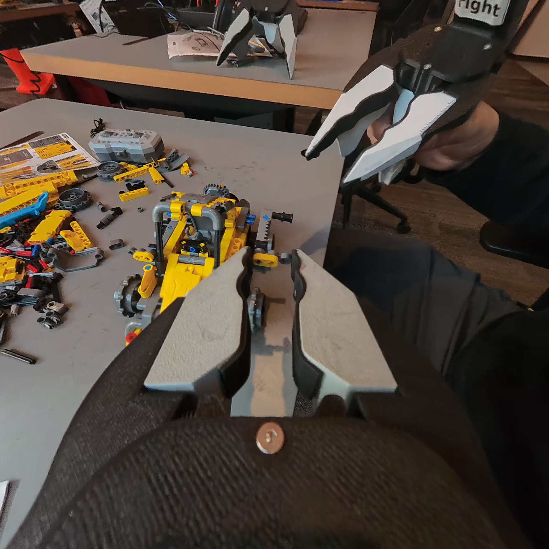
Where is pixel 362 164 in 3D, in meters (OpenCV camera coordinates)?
(0.068, -0.086, 0.184)

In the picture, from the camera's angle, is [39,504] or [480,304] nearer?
[39,504]

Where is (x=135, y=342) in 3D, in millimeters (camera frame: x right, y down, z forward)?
(-45, 22, 75)

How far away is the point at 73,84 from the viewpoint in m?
1.734

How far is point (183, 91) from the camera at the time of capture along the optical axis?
491mm

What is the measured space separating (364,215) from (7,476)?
4.887ft

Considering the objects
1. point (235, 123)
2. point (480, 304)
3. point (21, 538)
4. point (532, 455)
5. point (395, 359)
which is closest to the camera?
point (21, 538)

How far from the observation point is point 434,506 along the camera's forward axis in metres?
0.042

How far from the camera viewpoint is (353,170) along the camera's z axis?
0.609 feet

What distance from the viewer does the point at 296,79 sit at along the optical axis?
0.439 metres

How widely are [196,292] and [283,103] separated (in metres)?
0.486

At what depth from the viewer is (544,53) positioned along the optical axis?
344.7 centimetres

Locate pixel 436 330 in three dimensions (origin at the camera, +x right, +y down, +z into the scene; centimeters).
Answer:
(20.7, 7.2, 30.4)

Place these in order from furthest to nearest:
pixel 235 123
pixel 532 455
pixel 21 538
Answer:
1. pixel 235 123
2. pixel 532 455
3. pixel 21 538

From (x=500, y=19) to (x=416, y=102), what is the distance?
75 millimetres

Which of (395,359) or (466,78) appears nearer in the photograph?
(395,359)

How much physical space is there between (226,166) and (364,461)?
1.401 feet

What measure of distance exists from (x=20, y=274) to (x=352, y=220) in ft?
4.411

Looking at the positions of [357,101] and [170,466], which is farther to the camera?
[357,101]

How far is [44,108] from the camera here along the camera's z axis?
53.4cm

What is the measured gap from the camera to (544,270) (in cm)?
116.7

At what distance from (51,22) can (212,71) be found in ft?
6.217

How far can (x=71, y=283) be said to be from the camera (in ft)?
0.809
